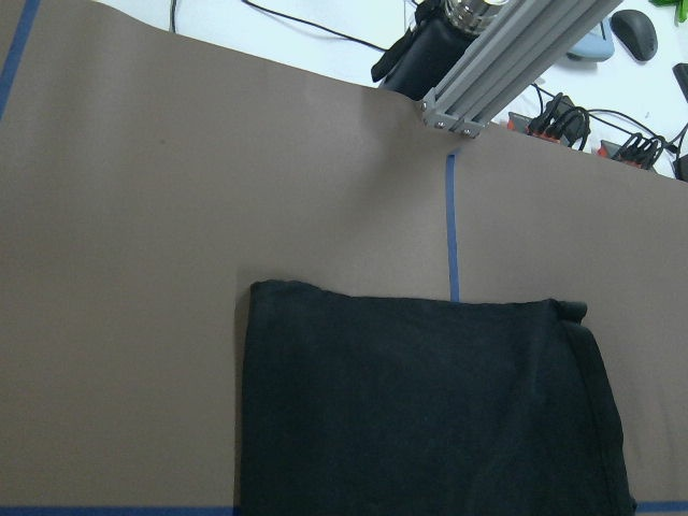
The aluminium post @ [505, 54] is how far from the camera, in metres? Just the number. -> 0.436
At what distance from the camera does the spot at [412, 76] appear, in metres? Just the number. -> 0.535
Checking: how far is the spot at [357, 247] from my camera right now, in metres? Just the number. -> 0.455
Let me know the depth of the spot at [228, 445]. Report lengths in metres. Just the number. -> 0.362
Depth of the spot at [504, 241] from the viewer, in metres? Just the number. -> 0.521
